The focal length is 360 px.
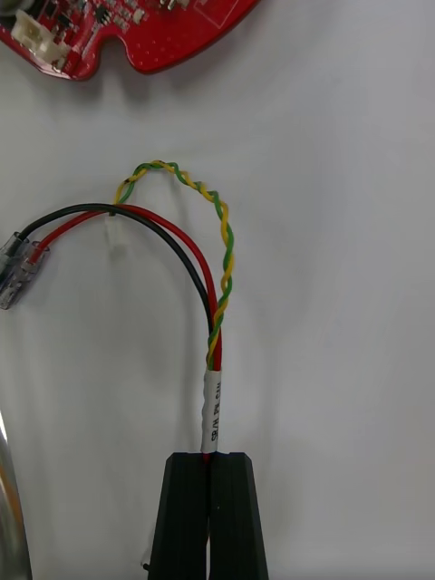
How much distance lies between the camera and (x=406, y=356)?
0.119 meters

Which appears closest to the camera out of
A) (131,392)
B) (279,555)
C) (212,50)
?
(212,50)

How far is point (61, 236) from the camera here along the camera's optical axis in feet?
0.338

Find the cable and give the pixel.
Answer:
(228, 262)

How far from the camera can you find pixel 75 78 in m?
0.081

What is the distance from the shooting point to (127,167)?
0.097 metres

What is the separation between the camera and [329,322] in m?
0.114

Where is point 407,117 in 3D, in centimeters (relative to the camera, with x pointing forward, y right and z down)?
(9.5, 5.3, -4.6)

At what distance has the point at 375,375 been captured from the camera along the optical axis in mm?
122

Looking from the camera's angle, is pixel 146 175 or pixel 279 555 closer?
pixel 146 175

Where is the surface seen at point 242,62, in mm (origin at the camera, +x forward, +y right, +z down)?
(90, 8, -57)

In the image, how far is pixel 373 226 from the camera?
0.342 feet

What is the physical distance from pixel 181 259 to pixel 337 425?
83 millimetres

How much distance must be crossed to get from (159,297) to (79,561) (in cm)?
12.4

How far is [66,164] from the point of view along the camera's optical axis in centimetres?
9.7

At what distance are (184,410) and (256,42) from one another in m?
0.112

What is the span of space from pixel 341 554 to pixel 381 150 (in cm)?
16.1

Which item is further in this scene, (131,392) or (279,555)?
(279,555)
